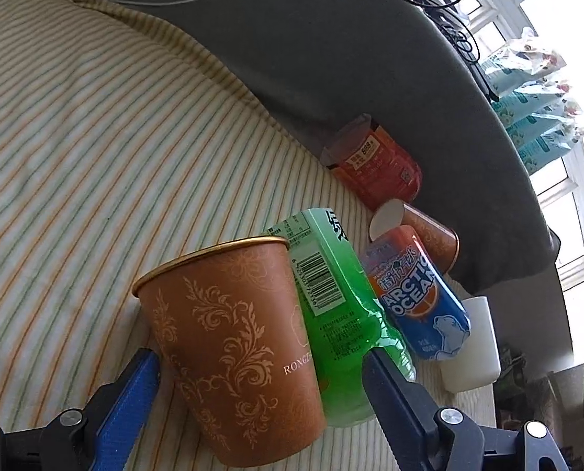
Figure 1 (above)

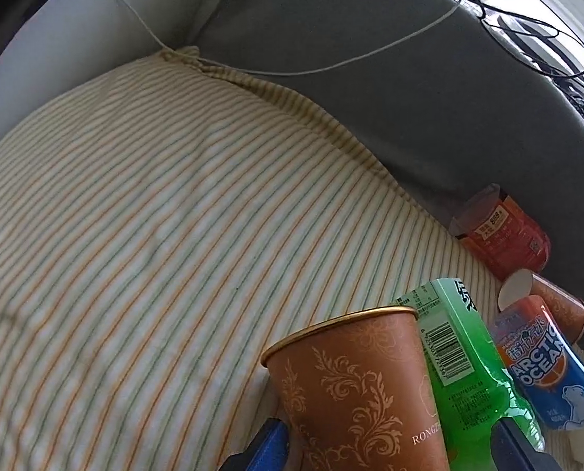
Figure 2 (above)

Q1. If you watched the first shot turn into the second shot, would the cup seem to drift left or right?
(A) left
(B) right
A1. (B) right

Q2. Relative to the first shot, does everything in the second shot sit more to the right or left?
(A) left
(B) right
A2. (B) right

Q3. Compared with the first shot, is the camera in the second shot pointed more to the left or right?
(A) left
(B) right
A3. (A) left

